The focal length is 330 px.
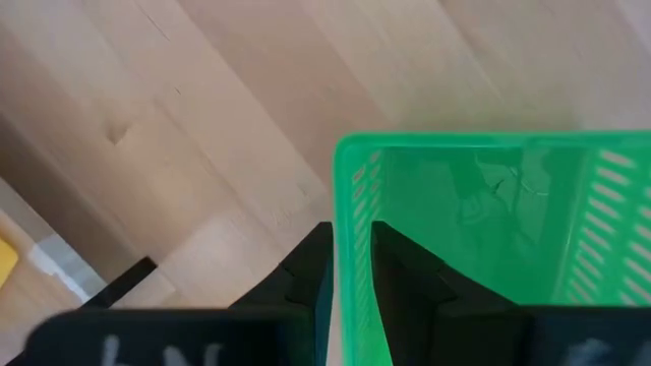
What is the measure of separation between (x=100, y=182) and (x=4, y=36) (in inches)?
3.77

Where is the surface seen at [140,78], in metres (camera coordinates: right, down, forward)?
(-0.098, -0.054, 0.171)

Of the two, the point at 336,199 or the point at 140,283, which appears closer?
the point at 336,199

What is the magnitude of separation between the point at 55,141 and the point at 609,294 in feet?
1.02

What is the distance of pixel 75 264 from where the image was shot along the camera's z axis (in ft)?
0.63

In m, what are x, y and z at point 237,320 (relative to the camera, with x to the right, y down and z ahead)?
(-0.009, 0.014, 0.033)

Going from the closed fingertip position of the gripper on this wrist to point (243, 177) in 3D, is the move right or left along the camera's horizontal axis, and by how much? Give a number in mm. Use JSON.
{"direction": "left", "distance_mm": 54}

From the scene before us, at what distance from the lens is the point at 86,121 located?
0.19 metres

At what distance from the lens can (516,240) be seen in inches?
5.95

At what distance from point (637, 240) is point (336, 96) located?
0.14 meters

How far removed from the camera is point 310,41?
5.62 inches

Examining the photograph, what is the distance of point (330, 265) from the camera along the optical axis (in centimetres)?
7.9

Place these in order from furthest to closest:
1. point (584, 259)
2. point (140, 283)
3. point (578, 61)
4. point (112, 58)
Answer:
point (140, 283)
point (112, 58)
point (584, 259)
point (578, 61)

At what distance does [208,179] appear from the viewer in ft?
0.59

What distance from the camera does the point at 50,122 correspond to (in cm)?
19.8

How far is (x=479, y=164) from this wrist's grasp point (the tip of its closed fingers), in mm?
73

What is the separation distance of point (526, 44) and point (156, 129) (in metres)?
0.18

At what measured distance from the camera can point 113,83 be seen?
0.18 metres

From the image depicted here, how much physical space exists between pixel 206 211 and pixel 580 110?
186mm

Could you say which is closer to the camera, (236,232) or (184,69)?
(184,69)

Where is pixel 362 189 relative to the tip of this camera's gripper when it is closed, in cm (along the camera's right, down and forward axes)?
(0.6, -1.5, 3.6)

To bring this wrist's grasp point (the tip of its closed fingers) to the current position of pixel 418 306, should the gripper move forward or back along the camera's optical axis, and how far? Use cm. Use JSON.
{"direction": "back", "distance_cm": 4.2}

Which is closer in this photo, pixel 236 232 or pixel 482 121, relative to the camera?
pixel 482 121

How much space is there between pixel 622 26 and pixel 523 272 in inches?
4.23

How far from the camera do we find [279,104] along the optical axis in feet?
0.51

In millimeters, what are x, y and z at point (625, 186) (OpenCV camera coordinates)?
(121, 2, 129)

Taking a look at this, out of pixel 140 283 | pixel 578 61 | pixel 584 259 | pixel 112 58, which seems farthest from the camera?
pixel 140 283
